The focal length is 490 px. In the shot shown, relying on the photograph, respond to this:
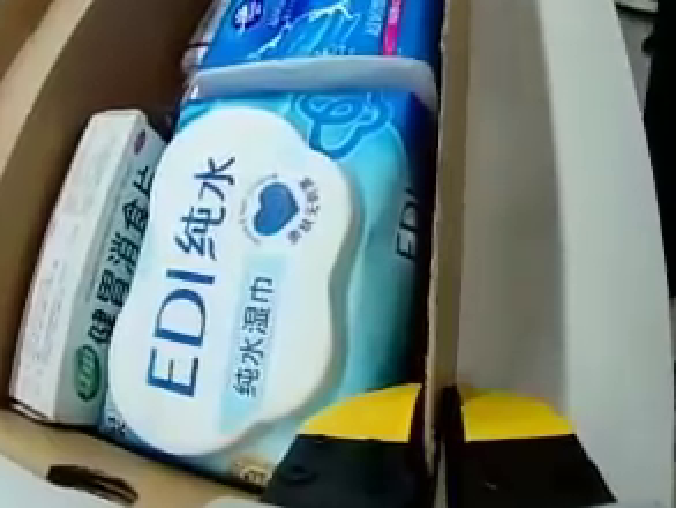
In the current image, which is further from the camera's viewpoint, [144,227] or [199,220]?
[144,227]

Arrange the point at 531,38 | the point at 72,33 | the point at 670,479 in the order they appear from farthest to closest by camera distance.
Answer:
the point at 531,38, the point at 72,33, the point at 670,479

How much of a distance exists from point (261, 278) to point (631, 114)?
0.171 meters

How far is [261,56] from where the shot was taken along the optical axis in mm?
174

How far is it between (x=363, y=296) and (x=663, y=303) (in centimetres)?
11.5

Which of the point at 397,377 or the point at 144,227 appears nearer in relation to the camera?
the point at 397,377

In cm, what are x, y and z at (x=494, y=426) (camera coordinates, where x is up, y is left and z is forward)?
(-3.7, -3.1, 9.4)

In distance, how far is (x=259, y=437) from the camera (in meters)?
0.129

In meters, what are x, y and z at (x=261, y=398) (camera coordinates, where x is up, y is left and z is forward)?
(-0.039, 0.021, 0.129)

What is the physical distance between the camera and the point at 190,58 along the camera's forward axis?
0.231m

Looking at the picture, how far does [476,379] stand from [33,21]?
362 mm

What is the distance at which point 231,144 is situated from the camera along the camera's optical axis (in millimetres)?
159

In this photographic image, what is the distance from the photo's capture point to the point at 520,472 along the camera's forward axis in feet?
0.250

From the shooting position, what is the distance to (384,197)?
149 millimetres

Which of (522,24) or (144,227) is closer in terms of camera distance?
(144,227)

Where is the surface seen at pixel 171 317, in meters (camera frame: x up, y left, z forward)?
(-0.020, 0.051, 0.143)

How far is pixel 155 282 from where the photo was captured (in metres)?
0.148

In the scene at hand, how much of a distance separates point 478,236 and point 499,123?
0.180 ft

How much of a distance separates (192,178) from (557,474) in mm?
136

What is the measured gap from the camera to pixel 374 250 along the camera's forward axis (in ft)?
0.471

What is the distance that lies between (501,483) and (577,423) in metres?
0.100

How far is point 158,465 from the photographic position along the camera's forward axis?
13.3cm

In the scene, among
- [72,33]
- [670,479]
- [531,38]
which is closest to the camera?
[670,479]
